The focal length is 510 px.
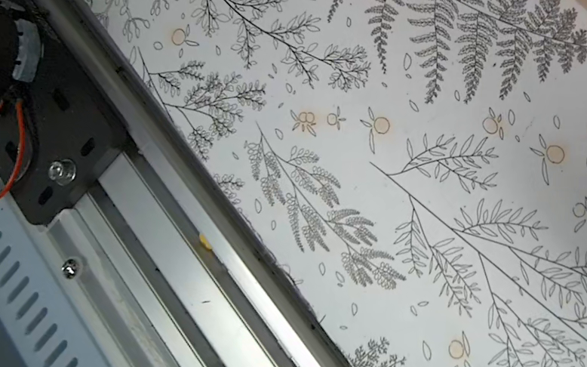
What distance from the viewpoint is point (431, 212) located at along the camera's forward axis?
0.244m

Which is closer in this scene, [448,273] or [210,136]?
[448,273]

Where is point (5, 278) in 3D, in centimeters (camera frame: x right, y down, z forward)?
(-15.3, 4.6, 36.8)

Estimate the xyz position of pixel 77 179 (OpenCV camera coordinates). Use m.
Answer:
(-0.113, -0.005, 0.342)

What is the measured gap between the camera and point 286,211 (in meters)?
0.283

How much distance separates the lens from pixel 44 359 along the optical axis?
0.349m

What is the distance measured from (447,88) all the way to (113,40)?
8.23 inches

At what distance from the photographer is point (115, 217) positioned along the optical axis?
34.2cm

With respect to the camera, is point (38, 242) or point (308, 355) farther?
point (38, 242)

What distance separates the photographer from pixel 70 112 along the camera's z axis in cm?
34.7

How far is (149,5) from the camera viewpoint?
1.106 feet

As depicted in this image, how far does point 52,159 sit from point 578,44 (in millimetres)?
300

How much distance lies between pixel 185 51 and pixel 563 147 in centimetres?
22.0

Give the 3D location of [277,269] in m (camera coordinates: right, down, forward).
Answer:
(-0.004, 0.040, 0.283)

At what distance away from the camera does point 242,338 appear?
11.50 inches

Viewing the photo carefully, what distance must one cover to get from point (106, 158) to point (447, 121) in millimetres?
199

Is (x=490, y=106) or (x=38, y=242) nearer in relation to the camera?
(x=490, y=106)

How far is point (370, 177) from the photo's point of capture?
26.1 cm

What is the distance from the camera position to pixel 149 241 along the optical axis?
1.068 ft

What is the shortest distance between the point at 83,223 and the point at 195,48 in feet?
0.367

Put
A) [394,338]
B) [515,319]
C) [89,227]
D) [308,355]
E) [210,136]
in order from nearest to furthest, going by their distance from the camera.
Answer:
[515,319] → [394,338] → [308,355] → [210,136] → [89,227]

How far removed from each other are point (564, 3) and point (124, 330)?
282 millimetres

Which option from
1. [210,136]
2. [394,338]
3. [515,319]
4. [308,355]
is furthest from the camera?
[210,136]
